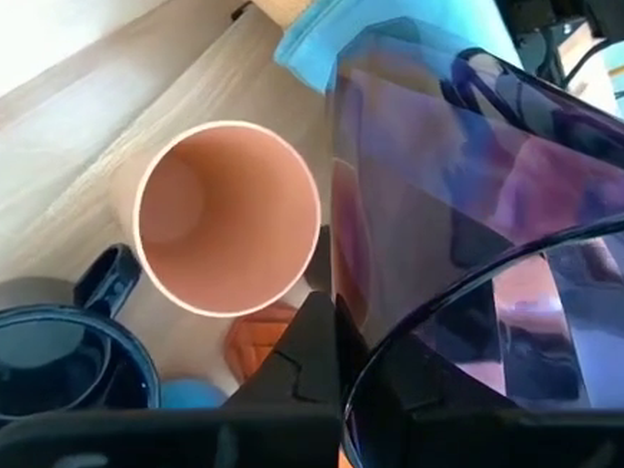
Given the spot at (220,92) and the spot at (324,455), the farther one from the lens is the spot at (220,92).
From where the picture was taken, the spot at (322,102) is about 34.7 cm away.
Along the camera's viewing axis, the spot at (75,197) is 27.5 cm out.
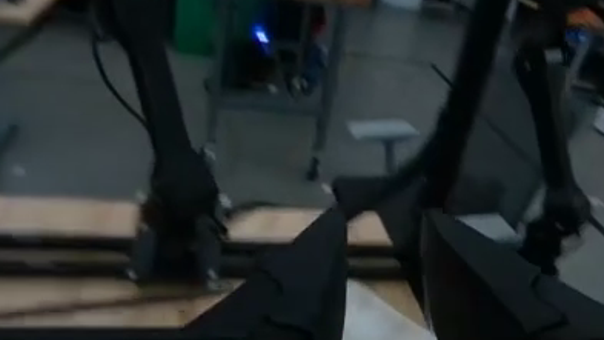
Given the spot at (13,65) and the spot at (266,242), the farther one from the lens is the spot at (13,65).
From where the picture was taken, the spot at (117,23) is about 63.3 cm away.
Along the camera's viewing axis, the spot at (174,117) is 66.2 cm out.
